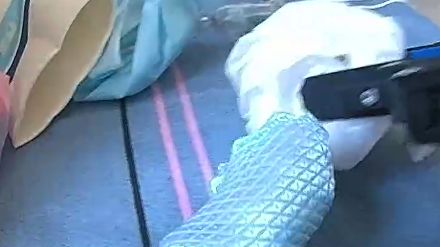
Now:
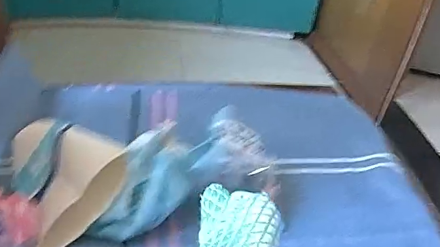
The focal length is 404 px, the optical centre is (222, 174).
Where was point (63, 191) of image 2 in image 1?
[38, 49]
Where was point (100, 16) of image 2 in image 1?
out of view
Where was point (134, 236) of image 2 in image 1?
[135, 91]
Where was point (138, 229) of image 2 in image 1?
[138, 79]
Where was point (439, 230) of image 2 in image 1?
out of view
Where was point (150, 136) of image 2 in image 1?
out of view
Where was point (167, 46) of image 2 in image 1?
out of view
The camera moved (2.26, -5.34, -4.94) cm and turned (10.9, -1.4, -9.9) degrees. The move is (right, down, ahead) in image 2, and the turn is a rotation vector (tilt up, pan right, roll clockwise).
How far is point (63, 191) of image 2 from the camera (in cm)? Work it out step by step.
In image 1: (38, 49)
Lens distortion: too large to triangulate
Estimated depth ≈ 25.1 cm
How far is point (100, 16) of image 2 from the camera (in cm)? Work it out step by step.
In image 1: out of view, so can't triangulate
Estimated depth ≈ 148.6 cm
